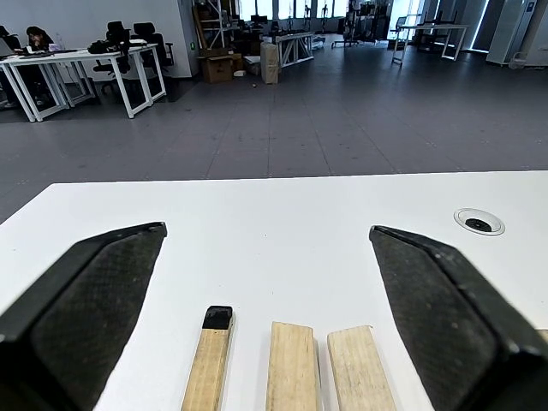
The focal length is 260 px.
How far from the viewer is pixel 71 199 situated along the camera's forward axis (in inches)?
17.20

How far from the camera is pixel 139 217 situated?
1.290 ft

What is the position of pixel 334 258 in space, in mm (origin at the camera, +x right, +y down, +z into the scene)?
(73, 48, 316)

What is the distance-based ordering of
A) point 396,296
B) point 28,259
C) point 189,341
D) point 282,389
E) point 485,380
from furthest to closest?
point 28,259 → point 189,341 → point 282,389 → point 396,296 → point 485,380

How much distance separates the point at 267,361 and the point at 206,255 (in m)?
0.150

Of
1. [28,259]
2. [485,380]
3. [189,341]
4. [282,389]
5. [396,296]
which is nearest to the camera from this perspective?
[485,380]

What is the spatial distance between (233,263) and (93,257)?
0.256 m

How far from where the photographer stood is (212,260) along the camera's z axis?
31.8 cm

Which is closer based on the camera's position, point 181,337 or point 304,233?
point 181,337

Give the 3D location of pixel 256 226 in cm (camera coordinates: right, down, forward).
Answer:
(-2.6, 1.0, 36.6)

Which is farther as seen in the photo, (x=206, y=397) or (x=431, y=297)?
(x=206, y=397)

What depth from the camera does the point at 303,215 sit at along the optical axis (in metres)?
0.382

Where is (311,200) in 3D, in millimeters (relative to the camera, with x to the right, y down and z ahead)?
(58, -29, 411)

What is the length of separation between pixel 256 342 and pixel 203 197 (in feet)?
0.860

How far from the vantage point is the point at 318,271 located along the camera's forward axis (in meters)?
0.300

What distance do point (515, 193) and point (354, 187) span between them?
0.249 meters

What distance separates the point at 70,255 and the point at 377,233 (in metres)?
0.090

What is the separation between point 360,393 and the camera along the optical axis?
0.185 meters

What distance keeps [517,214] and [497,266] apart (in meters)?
0.130

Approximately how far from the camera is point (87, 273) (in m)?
0.059

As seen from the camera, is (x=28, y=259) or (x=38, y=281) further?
(x=28, y=259)

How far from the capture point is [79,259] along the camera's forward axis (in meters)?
0.061

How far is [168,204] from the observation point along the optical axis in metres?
0.416
